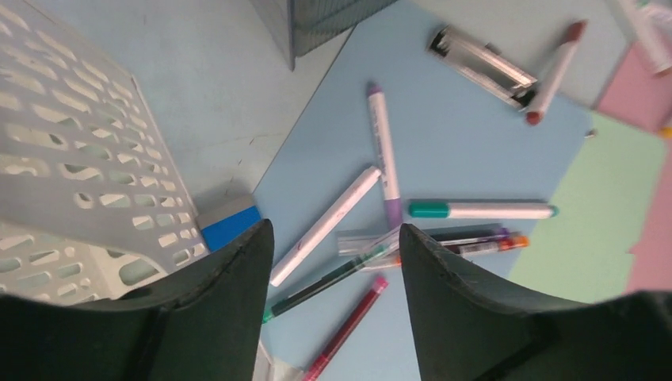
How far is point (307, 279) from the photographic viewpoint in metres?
0.272

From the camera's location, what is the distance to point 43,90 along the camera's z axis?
0.476 ft

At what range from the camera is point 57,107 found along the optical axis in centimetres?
14.8

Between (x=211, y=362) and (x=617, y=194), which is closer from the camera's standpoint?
(x=211, y=362)

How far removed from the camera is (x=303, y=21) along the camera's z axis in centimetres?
22.4

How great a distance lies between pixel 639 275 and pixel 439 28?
0.928 feet

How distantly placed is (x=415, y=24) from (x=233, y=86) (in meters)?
0.161

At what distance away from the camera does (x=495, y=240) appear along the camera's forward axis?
27.8 centimetres

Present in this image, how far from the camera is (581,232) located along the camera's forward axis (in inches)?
11.62

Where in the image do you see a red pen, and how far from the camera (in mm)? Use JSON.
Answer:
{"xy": [349, 325], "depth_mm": 269}

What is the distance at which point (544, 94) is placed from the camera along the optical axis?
0.911ft

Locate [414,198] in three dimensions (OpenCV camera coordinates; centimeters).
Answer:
(6.4, 0.6, 28.2)

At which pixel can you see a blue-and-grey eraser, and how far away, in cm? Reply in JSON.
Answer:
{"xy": [230, 226], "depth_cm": 24.8}

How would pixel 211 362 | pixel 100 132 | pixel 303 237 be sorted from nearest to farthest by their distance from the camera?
1. pixel 211 362
2. pixel 100 132
3. pixel 303 237

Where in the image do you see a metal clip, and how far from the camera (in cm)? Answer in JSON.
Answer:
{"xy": [484, 67], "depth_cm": 28.4}

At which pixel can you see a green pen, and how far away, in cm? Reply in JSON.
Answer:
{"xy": [333, 278], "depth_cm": 26.2}

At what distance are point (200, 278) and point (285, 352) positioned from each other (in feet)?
0.687

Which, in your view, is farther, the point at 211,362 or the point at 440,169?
the point at 440,169

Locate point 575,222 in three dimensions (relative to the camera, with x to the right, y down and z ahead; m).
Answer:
(0.208, 0.027, 0.295)

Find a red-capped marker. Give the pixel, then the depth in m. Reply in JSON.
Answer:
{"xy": [555, 71], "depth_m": 0.286}

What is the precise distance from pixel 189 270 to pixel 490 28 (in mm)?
320

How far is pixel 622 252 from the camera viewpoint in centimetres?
30.0
